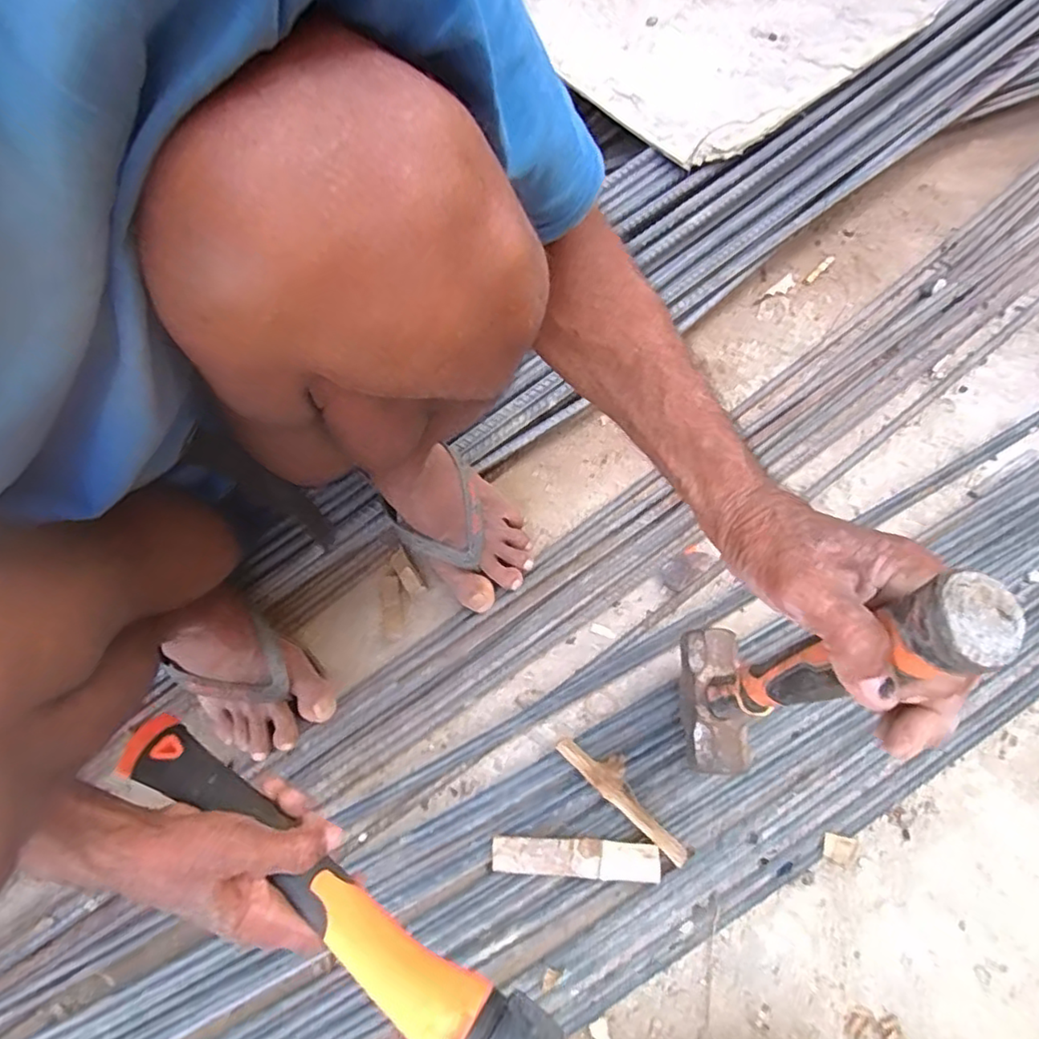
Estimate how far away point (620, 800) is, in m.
0.495
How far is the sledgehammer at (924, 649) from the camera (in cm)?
37.6
